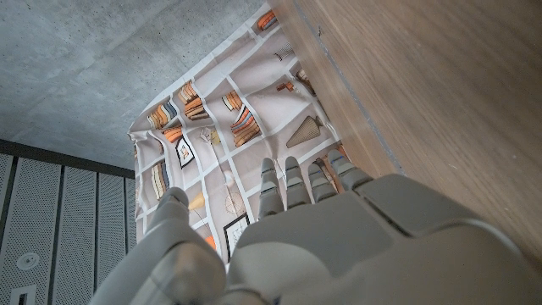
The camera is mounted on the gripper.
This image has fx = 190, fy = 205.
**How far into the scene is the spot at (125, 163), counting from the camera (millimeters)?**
Close to 1541 mm.

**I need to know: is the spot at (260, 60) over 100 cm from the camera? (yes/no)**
No.

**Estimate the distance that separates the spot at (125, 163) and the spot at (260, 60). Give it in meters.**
roughly 1.415 m

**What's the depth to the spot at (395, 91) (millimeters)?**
It's about 205 mm away.

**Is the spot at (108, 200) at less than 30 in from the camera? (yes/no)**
No.

